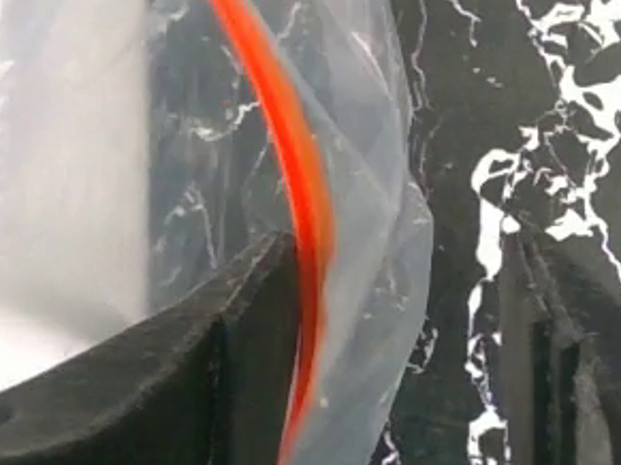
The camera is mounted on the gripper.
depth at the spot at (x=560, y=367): 9.1 centimetres.
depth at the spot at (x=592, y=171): 34.3 centimetres.
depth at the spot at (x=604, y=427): 7.0 centimetres.
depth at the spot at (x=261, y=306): 11.8 centimetres.
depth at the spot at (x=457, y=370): 37.3 centimetres.
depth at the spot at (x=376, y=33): 38.8 centimetres.
